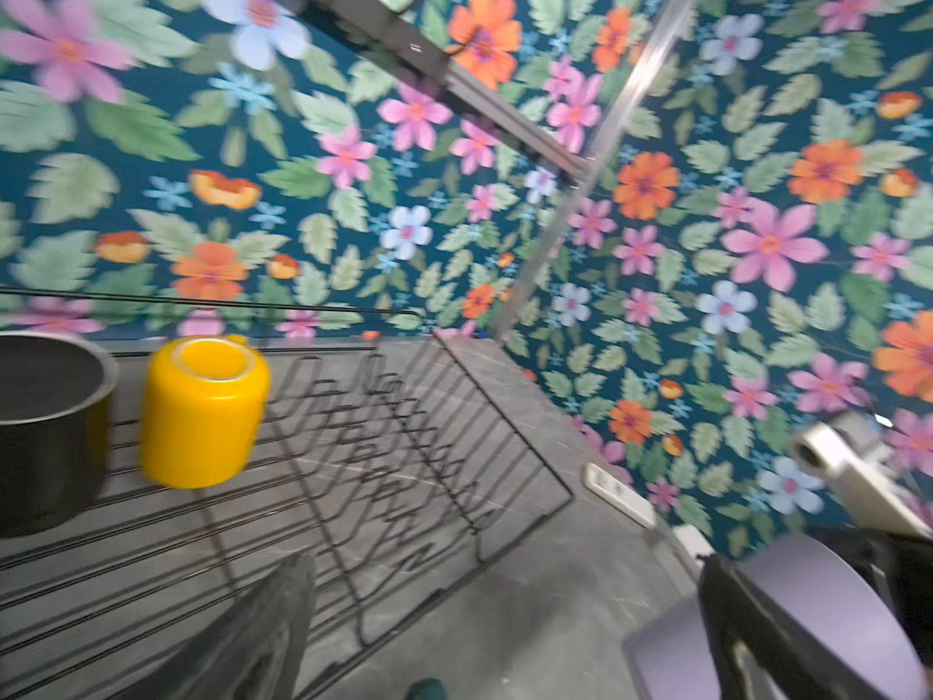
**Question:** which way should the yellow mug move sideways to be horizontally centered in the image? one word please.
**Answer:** Right

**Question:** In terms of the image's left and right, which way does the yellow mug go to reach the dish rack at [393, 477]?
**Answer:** Right

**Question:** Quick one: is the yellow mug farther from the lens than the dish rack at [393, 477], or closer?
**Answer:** Closer

